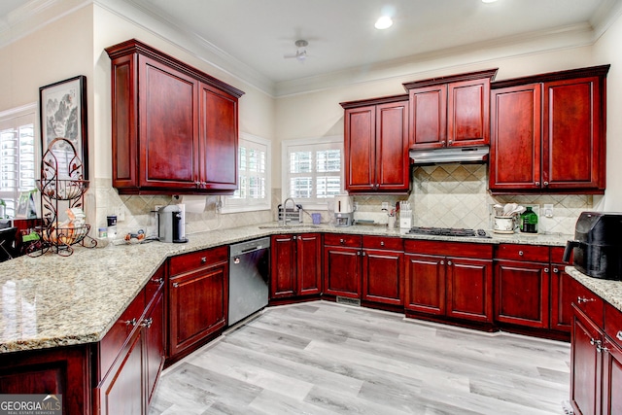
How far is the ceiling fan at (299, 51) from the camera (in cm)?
363.7
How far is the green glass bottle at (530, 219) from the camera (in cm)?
339.1
